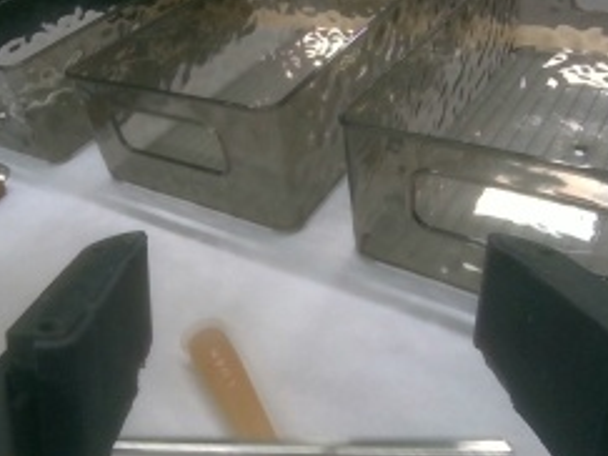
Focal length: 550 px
Query: Please estimate how far the point at (556, 412) lies from the point at (213, 199). Report lengths in cm. Round it.
Result: Approx. 25 cm.
Query: Give the depth of the point at (96, 362) relative to the camera. Report lengths in cm. Round it.
Result: Approx. 7 cm.
Query: What is the depth value of the point at (496, 108) in cm? Round it.
Result: Approx. 36 cm.
